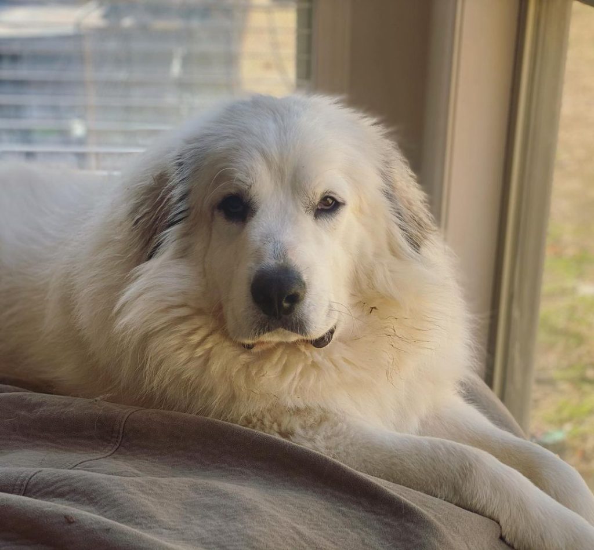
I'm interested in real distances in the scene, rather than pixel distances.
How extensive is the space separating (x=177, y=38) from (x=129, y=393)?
2112 mm

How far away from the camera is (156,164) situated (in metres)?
1.78

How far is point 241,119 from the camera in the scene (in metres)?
1.67

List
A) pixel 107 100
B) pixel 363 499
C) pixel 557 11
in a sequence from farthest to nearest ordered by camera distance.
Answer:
1. pixel 107 100
2. pixel 557 11
3. pixel 363 499

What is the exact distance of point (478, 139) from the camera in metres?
2.56

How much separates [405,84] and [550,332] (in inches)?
55.2

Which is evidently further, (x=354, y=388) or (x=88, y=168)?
(x=88, y=168)

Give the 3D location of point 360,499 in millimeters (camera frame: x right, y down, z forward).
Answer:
(118, 418, 1219)

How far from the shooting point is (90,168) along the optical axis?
11.2ft

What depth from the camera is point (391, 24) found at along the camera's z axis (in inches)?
121

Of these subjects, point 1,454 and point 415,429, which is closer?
point 1,454

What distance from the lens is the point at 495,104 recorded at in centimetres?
253

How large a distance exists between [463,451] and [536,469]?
25 cm

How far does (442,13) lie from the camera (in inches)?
108

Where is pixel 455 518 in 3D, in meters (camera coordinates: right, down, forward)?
(0.29, 0.46, 1.22)

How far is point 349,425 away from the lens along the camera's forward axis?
1.48 meters

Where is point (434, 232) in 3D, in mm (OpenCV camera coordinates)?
(387, -120, 1848)

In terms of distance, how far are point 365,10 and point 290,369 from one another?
213 cm

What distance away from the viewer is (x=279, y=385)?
1.54m

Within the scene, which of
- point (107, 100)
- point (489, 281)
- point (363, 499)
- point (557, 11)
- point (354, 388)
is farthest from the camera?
point (107, 100)

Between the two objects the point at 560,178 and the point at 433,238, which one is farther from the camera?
the point at 560,178

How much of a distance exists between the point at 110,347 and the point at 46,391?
12.1 inches

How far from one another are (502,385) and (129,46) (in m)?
2.36
